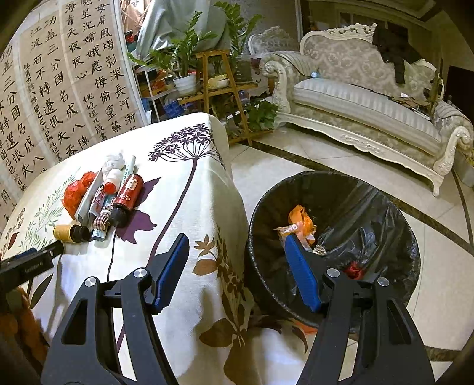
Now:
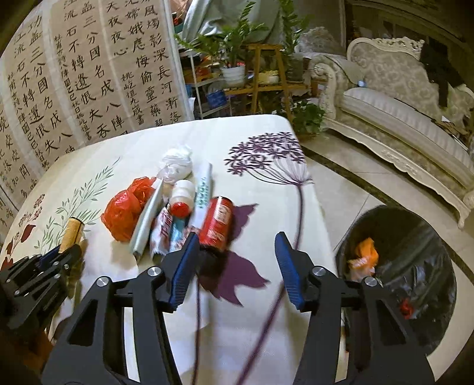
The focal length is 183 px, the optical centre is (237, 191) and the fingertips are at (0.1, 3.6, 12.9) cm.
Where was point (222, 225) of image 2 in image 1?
[130, 191]
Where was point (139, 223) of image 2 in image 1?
[83, 199]
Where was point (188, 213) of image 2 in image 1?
[116, 191]
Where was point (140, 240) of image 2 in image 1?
[81, 209]
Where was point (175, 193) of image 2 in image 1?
[107, 177]
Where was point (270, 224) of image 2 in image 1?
[167, 188]
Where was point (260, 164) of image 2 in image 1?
[172, 150]
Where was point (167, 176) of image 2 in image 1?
[106, 169]
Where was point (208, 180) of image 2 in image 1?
[130, 167]
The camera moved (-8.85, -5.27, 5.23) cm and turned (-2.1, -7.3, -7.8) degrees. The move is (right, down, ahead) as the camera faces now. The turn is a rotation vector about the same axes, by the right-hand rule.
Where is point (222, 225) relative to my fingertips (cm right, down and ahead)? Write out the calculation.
Same point in image 1: (130, 191)
Lens distortion: too large to triangulate
Depth by eye ≈ 15.5 cm
Right of the camera = (x - centre x) * depth / focal length = (222 - 237) * 15.5 / 183 = -1.3 cm
Down from the camera = (y - centre y) * depth / focal length = (225 - 191) * 15.5 / 183 = 2.9 cm
From the fingertips = (right, down, depth) - fingertips = (-1.3, 2.9, 15.5) - (0.1, 3.6, 12.9) = (-1.4, -0.7, 2.6) cm
Between the fingers? no
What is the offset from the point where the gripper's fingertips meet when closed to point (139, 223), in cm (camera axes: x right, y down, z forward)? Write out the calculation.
Same point in image 1: (83, 199)
Lens distortion: too large to triangulate
Depth by eye ≈ 15.0 cm
Right of the camera ≈ -9.0 cm
Down from the camera ≈ 3.0 cm
From the fingertips = (right, down, depth) - fingertips = (-9.0, 3.0, 15.0) - (0.1, 3.6, 12.9) = (-9.1, -0.6, 2.1) cm
Between the fingers? no
